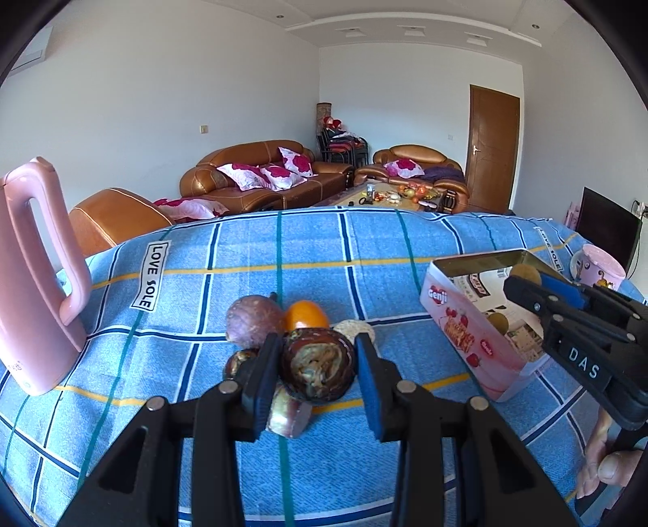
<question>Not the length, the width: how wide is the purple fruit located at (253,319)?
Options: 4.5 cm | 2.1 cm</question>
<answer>4.5 cm</answer>
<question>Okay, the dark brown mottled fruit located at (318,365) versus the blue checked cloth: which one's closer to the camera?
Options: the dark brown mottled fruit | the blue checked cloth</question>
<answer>the dark brown mottled fruit</answer>
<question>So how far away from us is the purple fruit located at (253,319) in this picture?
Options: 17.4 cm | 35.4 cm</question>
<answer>17.4 cm</answer>
